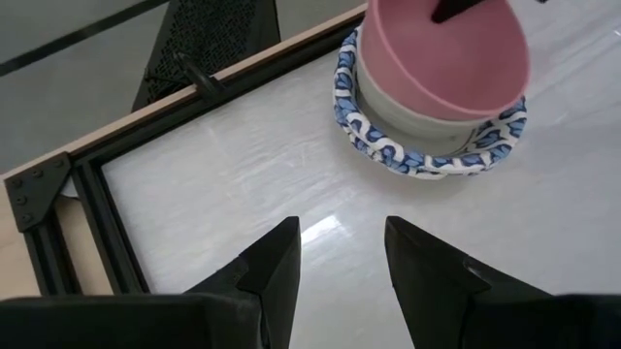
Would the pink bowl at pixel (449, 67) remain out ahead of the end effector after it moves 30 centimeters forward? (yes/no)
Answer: no
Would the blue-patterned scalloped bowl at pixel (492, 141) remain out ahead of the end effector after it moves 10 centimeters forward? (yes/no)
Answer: yes
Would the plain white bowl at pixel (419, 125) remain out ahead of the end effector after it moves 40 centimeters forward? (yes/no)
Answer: no
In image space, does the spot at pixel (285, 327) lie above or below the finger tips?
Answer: In the shot, the spot at pixel (285, 327) is below the finger tips.
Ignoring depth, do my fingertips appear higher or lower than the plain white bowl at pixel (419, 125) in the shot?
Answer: In the shot, the fingertips appear lower than the plain white bowl at pixel (419, 125).
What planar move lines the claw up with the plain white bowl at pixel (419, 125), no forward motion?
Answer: For a straight-on approach to the plain white bowl at pixel (419, 125), shift the end effector 8 centimeters right and 1 centimeter up.
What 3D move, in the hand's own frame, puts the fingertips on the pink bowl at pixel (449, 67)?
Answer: The fingertips will meet the pink bowl at pixel (449, 67) after a gripper-frame move of 12 centimeters right, 5 centimeters up and 21 centimeters forward.
